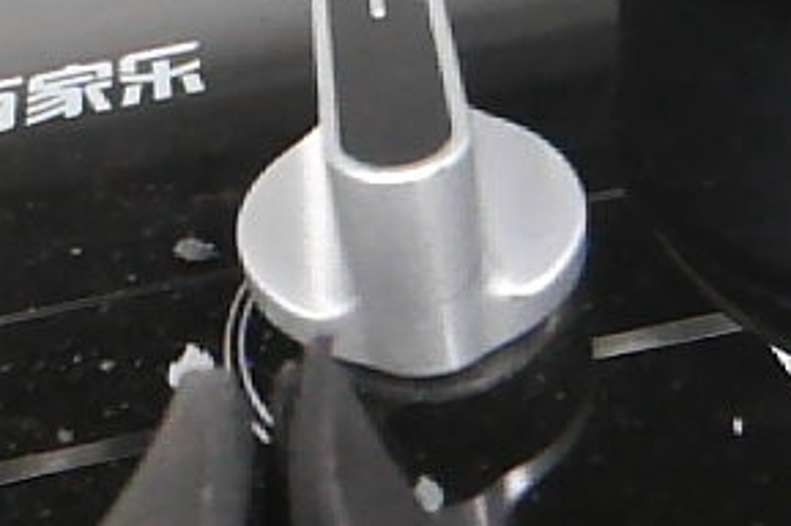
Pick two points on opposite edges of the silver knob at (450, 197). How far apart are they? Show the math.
True size ≈ 3.7 cm
Edge pixels: (296, 145), (586, 244)
Size in pixels = √((586 - 296)² + (244 - 145)²) = 306 px
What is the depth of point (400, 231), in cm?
13.8
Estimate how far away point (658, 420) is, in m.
0.15
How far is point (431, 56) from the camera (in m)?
0.15
